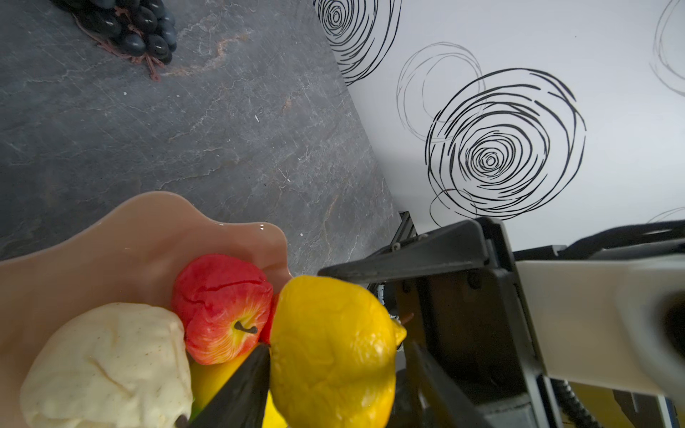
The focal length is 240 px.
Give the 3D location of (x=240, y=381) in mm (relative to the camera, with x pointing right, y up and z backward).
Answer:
(-30, -45, -71)

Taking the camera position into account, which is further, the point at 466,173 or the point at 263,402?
the point at 466,173

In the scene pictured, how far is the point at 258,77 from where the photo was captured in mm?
355

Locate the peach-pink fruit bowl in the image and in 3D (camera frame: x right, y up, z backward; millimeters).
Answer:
(148, 222), at (-127, -3, -159)

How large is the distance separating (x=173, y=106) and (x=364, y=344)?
28.8cm

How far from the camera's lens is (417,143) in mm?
629

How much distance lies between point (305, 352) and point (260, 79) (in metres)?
0.382

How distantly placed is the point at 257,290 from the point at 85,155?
0.167 metres

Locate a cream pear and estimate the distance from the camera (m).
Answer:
[107, 362], 0.117 m

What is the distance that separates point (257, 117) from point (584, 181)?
671 millimetres

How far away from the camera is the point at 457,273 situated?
130mm

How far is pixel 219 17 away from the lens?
0.325 meters

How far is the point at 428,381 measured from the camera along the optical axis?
0.073m

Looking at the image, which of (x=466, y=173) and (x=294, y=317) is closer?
(x=294, y=317)

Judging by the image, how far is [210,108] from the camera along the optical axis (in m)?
0.280

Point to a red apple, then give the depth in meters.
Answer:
[222,307], 0.157 meters

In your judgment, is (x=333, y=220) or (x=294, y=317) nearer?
(x=294, y=317)

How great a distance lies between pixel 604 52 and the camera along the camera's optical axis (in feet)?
1.418

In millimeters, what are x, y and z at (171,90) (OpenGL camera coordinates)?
(-176, 125, -250)

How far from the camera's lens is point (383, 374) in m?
0.078
